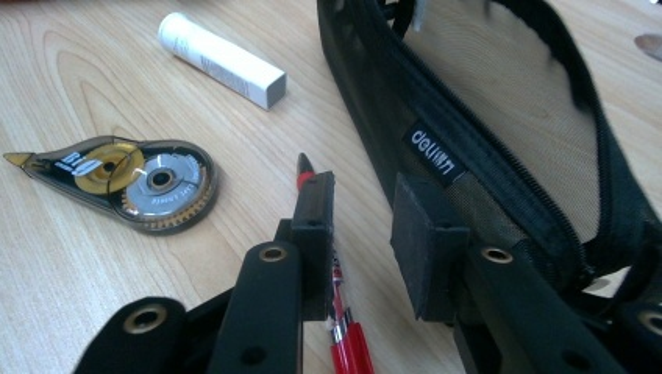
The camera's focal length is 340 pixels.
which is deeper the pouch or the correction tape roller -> The pouch
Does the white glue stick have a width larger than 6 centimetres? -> No
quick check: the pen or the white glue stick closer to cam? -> The pen
